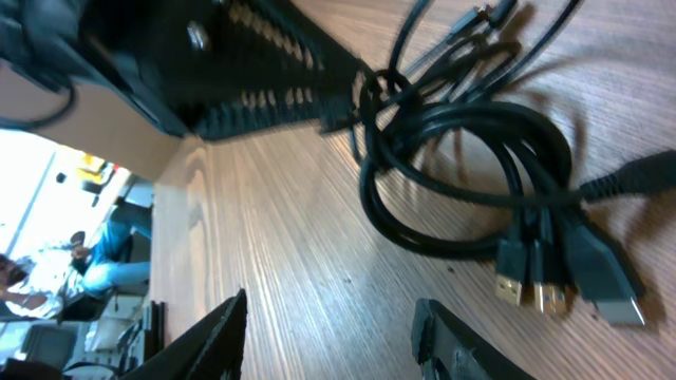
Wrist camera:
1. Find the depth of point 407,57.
About 291 mm
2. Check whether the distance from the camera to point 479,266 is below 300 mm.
Yes
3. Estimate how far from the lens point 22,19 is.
About 133 mm
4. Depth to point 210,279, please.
About 415 mm
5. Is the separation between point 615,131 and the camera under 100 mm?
No
